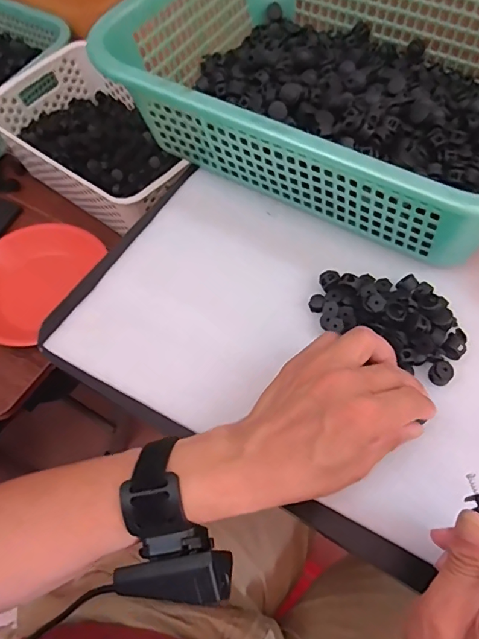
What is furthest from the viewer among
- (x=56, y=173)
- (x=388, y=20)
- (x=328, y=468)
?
(x=56, y=173)

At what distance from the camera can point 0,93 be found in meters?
0.759

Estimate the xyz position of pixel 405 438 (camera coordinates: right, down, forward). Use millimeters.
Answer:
(113, 81, 304)

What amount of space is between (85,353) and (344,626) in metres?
0.350

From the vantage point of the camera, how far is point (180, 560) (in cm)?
27.7

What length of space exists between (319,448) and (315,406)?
0.024 meters

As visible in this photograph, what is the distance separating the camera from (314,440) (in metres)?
0.263

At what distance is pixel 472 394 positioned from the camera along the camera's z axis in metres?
0.334

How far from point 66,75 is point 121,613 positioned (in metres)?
0.775

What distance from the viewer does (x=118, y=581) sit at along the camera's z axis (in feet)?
0.939

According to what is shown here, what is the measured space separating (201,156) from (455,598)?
1.328 feet

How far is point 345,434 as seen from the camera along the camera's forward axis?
25.7 centimetres

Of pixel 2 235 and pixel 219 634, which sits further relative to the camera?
pixel 2 235

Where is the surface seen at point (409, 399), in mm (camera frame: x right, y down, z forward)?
(104, 49, 276)

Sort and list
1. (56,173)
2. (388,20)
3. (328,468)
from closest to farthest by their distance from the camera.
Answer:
1. (328,468)
2. (388,20)
3. (56,173)

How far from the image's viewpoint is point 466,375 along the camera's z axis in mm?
342

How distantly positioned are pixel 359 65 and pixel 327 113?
0.109 meters

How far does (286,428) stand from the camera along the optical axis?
274 millimetres

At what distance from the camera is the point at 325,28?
565 millimetres

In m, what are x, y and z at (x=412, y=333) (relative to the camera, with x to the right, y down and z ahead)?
(0.130, 0.012, 0.342)

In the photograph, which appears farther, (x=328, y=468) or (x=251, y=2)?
(x=251, y=2)

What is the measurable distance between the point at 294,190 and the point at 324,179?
38 mm

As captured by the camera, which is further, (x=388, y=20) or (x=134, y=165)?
(x=134, y=165)
